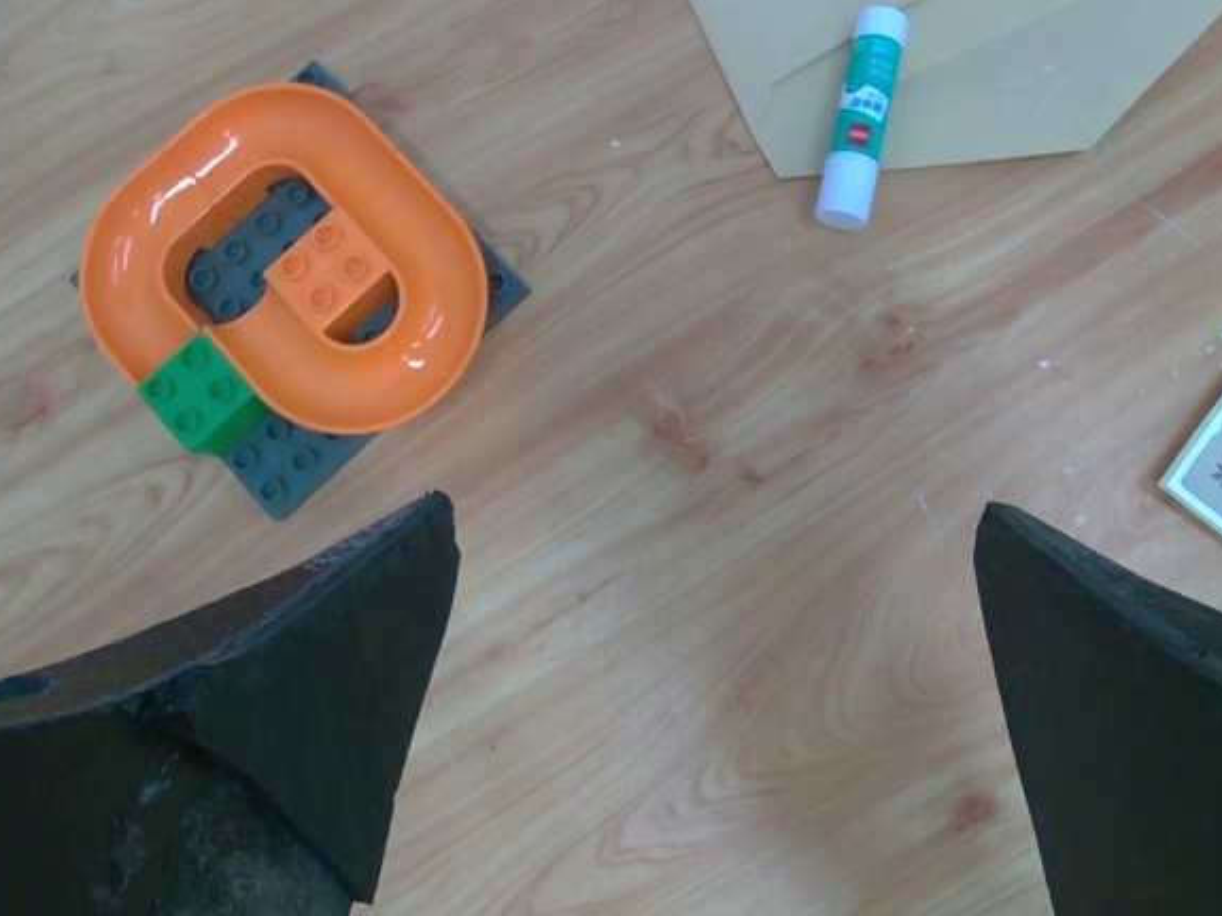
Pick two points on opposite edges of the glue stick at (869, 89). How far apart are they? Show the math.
True size ≈ 8.5 cm
Endpoints: (840, 227), (887, 7)
Size in the image = √((887 - 840)² + (227 - 7)²) = 225 px
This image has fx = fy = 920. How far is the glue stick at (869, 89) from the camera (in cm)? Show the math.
Distance from the camera = focal length · true size / size in the image = 920 · 8.5 / 225 = 34.8 cm
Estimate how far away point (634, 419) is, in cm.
34.5
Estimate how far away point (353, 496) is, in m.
0.346
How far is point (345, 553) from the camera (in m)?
0.113
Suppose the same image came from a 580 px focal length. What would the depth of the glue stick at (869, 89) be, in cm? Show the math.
Distance from the camera = focal length · true size / size in the image = 580 · 8.5 / 225 = 21.9 cm
